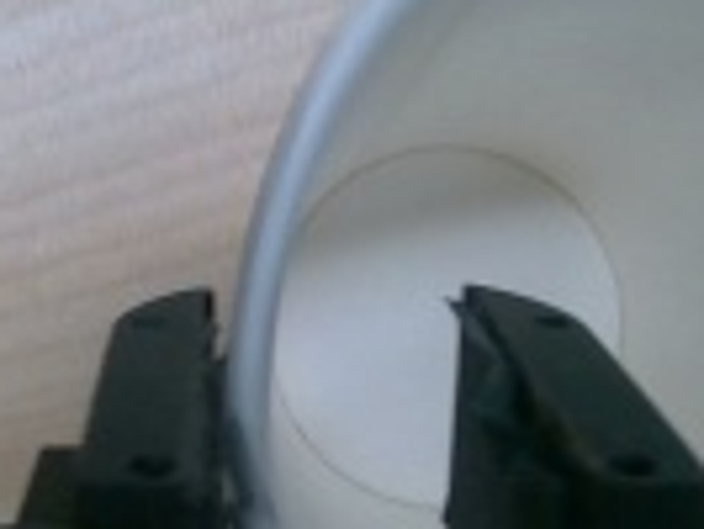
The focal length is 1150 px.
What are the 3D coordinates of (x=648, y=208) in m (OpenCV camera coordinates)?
(0.048, -0.009, 0.197)

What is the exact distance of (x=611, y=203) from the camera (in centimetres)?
20.0

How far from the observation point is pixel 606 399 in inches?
3.50

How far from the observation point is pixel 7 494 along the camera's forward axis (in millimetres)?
188

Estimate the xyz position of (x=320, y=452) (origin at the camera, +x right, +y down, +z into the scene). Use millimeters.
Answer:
(-6, 33, 200)

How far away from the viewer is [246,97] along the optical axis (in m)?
0.194

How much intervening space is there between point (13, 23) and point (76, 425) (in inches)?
2.67

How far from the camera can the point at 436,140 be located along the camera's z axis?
0.198 meters

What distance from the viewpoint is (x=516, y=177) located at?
0.203 meters

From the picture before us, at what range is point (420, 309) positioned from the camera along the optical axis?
201 mm

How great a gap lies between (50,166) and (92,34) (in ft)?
0.075

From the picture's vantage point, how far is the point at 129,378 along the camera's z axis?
89 mm

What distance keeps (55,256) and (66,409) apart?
0.085 ft

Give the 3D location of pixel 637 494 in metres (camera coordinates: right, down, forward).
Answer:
(0.018, 0.015, 0.077)

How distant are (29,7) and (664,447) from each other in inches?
5.52

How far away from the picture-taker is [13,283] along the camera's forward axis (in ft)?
0.613
